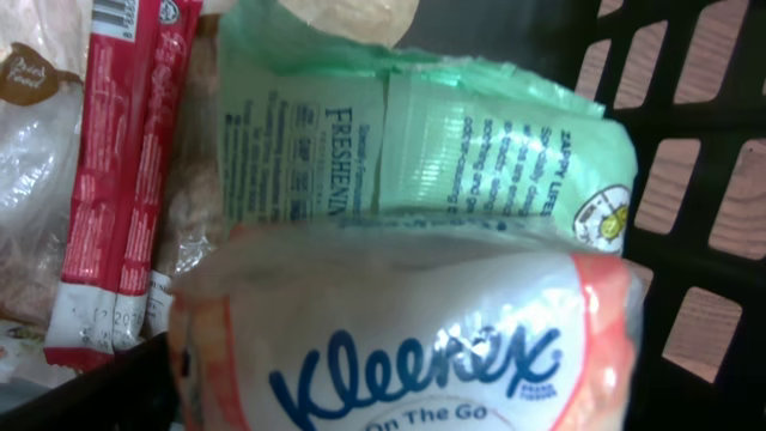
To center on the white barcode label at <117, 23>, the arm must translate left.
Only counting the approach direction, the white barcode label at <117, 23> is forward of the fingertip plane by 6.6 cm.
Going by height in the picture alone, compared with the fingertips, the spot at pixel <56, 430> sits lower.
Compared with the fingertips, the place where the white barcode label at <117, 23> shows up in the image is higher.
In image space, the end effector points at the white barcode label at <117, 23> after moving up.
